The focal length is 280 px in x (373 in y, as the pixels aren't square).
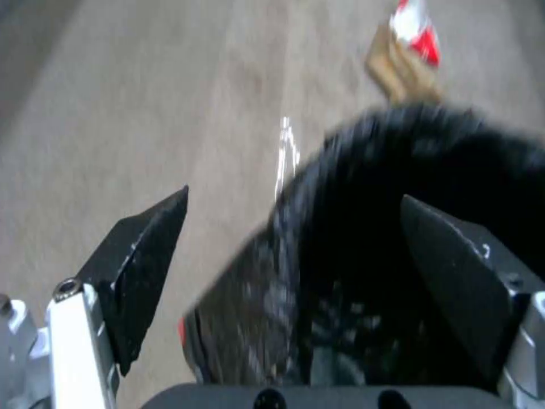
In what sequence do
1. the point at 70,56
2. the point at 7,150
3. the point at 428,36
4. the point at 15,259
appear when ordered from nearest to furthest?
the point at 15,259 < the point at 7,150 < the point at 70,56 < the point at 428,36

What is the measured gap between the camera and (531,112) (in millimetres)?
663

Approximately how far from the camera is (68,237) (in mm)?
402

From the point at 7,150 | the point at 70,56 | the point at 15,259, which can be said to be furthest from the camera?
the point at 70,56

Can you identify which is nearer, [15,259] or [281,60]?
[15,259]

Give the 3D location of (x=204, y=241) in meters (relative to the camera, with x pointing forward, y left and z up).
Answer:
(0.439, 0.109, -0.046)

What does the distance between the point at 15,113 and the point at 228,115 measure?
355 mm

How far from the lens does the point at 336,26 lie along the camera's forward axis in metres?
0.668

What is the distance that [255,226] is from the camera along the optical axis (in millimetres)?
461

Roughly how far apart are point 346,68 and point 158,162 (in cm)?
42.9

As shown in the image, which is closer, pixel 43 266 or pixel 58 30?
pixel 43 266

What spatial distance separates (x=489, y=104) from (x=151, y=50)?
0.764 meters

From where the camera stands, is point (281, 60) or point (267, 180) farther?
point (281, 60)

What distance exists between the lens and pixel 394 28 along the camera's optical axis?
2.232 feet

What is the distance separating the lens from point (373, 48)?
62.7cm

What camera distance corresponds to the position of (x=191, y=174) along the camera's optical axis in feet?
1.556

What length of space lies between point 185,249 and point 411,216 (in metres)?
0.376

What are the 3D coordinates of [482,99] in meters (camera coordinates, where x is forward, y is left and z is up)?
(0.654, -0.498, 0.185)

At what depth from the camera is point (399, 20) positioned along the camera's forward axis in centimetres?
68.9

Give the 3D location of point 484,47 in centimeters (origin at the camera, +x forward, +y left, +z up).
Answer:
(72.8, -55.9, 30.9)

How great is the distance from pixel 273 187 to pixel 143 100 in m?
0.269

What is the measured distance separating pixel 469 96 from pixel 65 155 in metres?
0.839

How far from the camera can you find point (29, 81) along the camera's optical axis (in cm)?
48.4
